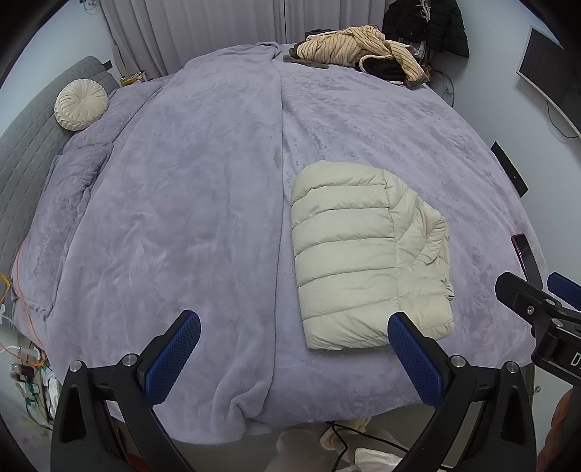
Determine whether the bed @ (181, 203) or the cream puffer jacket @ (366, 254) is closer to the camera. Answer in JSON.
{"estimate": "cream puffer jacket"}
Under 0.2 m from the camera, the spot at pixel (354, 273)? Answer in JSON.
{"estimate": false}
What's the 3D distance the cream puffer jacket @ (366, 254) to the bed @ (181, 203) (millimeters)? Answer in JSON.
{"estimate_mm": 433}
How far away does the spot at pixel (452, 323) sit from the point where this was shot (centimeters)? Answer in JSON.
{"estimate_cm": 22.0}
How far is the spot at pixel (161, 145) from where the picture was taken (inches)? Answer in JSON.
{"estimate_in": 24.2}
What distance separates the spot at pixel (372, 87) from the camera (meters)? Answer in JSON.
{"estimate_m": 0.818}
